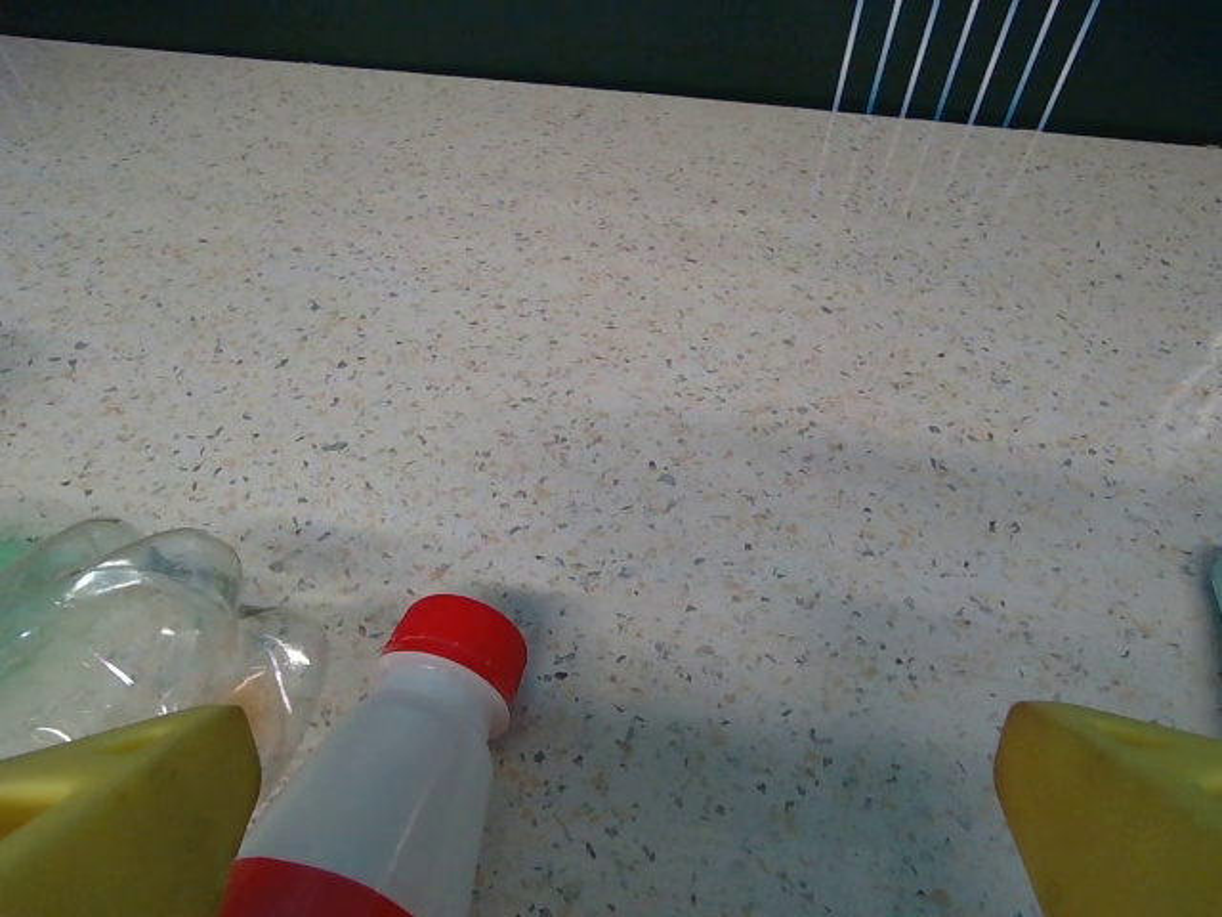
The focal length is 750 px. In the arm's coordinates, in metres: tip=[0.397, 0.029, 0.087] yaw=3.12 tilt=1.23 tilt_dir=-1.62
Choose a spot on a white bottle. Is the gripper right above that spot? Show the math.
White bottle: pixel (392, 774)
Where the gripper would land: (606, 905)
Gap right in the picture ≈ -0.039 m
Gap up in the picture ≈ 0.012 m
Picture right, in the arm's axes = (cos(yaw), sin(yaw)) = (cos(3.12), sin(3.12)) = (-1.000, 0.022)
Picture up, in the arm's axes = (-sin(yaw), cos(yaw)) = (-0.022, -1.000)
Move = gap right * picture right + gap up * picture up = -0.039 * (-1.000, 0.022) + 0.012 * (-0.022, -1.000) = (0.039, -0.013) m
New position = tip + move = (0.397, 0.029) + (0.039, -0.013) = (0.436, 0.016) m
Length of the move = sqrt(0.039^2 + (-0.013)^2) = 0.041 m
Lined up (within 0.02 m)? 0.041 >= 0.02, so no
